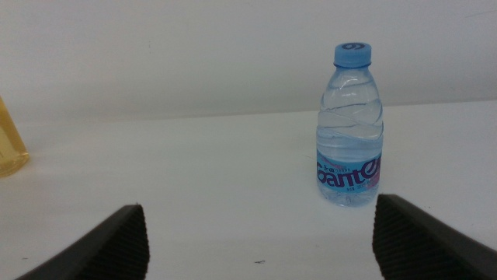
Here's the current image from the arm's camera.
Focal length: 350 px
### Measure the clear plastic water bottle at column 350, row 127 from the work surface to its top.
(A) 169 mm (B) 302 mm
(A)

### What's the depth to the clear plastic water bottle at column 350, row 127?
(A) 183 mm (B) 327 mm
(B)

